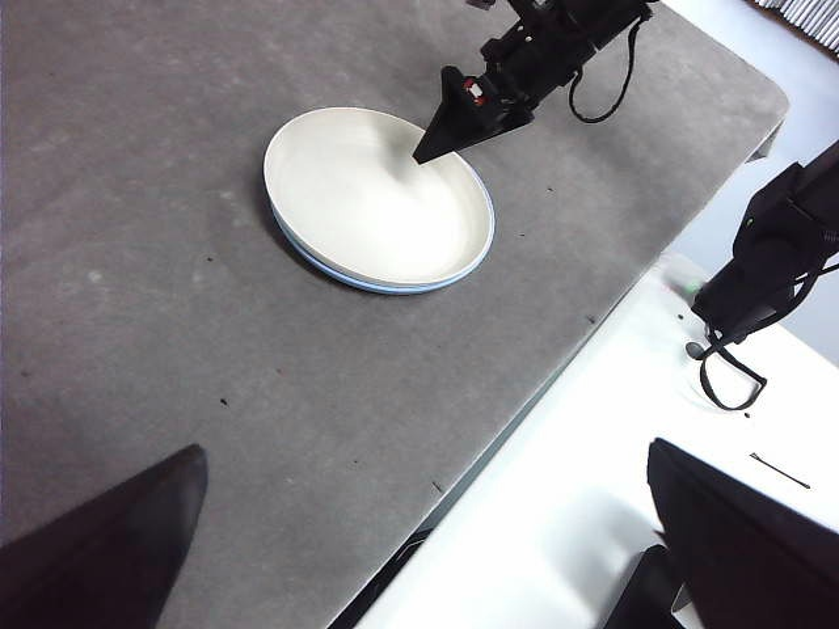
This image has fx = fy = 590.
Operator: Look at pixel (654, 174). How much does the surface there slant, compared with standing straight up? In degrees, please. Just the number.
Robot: 90
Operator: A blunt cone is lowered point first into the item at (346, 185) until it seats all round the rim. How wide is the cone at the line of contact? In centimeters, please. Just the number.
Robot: 19.5
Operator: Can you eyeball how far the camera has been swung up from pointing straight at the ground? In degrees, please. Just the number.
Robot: 36
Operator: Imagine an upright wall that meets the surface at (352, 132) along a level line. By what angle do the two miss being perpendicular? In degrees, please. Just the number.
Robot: 32
